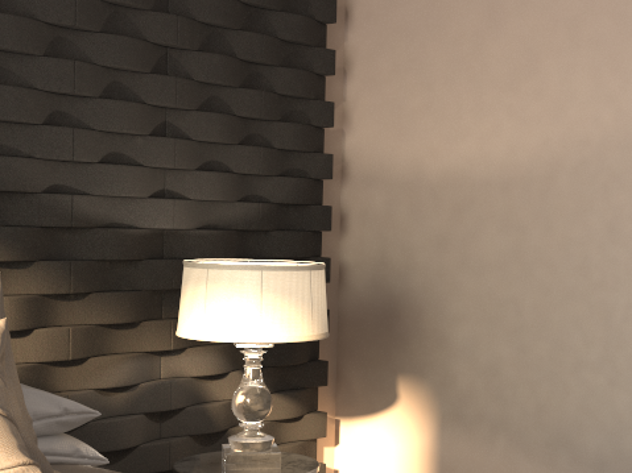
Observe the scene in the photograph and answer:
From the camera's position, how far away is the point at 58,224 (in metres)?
3.56

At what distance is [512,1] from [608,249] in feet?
3.20

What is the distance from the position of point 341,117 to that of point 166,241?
106 cm

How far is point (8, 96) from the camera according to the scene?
11.2 feet

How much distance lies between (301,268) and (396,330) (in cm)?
110

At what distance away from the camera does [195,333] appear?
137 inches

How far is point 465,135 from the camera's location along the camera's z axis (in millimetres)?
4280

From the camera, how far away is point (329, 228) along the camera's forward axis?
14.7 ft

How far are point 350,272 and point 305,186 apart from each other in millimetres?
457

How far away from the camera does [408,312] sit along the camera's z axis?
4.45m

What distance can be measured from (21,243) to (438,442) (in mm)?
1744

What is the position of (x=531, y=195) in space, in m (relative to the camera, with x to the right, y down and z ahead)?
(0.77, -0.15, 4.09)

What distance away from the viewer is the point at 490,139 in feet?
13.8

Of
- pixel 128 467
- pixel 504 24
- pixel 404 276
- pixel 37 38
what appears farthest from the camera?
pixel 404 276

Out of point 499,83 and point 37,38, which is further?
point 499,83

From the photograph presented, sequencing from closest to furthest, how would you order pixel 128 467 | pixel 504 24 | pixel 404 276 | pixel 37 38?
pixel 37 38, pixel 128 467, pixel 504 24, pixel 404 276

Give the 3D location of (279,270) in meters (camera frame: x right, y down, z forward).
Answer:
(-0.10, 0.10, 3.44)

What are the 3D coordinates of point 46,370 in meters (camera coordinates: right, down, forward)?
(-0.79, 0.40, 3.58)

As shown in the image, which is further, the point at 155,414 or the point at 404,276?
the point at 404,276

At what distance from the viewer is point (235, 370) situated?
417 centimetres

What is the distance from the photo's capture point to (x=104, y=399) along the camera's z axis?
3.74m

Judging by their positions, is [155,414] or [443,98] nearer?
[155,414]

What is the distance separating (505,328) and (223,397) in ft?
3.38
